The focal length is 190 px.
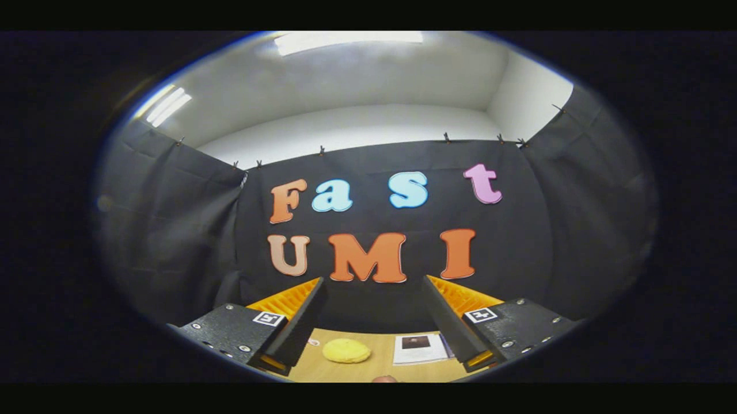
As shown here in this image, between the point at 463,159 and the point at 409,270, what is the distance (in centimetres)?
63.6

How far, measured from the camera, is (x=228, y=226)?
0.971 metres

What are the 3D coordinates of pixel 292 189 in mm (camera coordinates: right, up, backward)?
(-447, 159, -964)

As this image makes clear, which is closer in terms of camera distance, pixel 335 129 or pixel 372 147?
pixel 372 147

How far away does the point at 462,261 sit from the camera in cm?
68.9

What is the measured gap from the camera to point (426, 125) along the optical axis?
1.576 metres

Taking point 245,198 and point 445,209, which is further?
point 245,198

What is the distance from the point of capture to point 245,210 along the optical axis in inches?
40.37

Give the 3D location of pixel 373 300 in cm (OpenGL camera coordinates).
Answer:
(-0.3, -42.9, -74.4)

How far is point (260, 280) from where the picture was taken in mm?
913

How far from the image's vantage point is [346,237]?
816mm

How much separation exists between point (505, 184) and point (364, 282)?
82.8 centimetres

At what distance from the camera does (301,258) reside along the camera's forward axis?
85.8cm

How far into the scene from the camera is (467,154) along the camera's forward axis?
2.625ft

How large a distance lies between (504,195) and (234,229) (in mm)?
1568

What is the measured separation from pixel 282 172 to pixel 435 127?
1.427m
